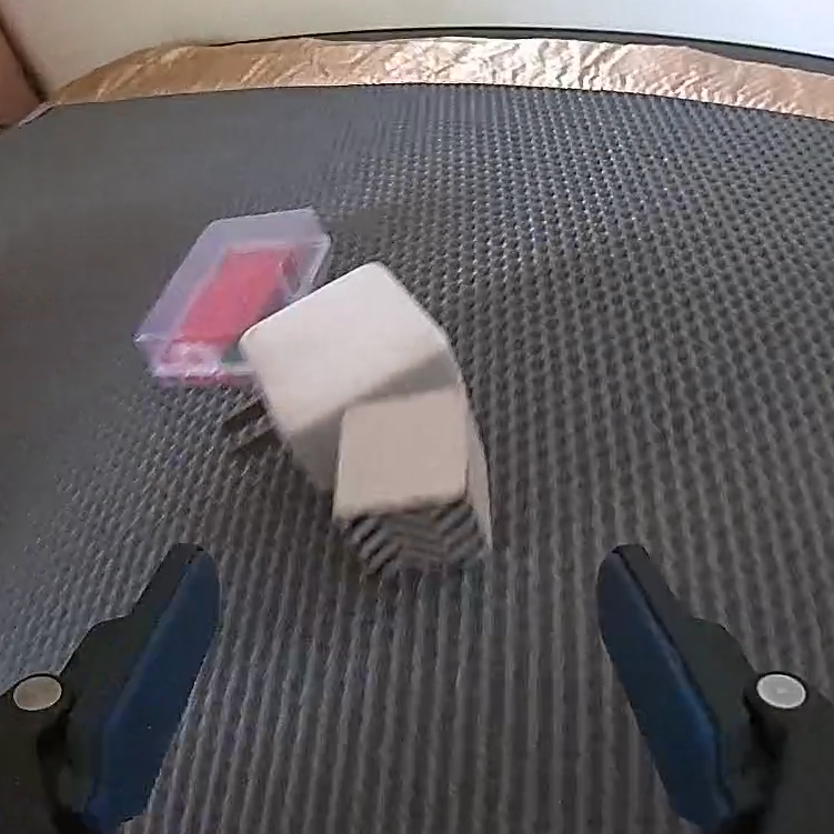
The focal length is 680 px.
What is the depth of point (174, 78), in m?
0.49
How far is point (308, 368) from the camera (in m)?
0.18
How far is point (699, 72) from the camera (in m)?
0.29
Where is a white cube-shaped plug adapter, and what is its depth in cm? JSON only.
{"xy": [357, 341], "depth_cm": 18.2}
